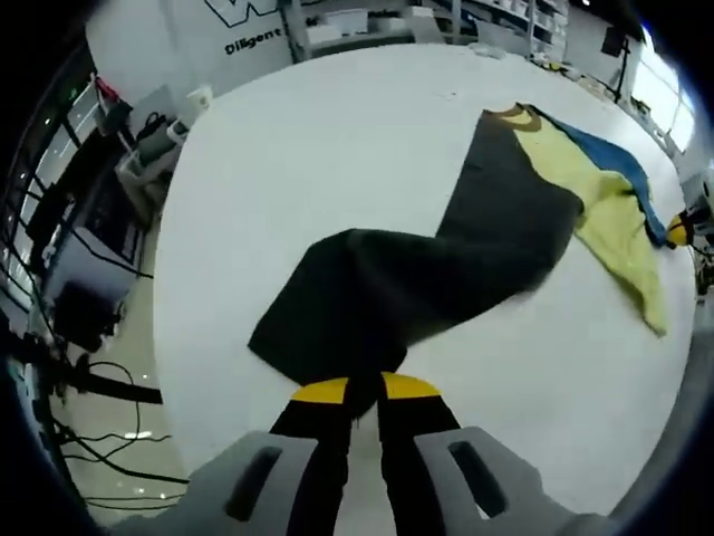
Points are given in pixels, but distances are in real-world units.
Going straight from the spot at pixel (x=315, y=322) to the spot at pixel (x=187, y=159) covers forty centimetres.
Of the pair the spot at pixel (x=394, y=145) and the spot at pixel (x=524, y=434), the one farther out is the spot at pixel (x=394, y=145).
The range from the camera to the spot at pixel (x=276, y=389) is thirteen centimetres.
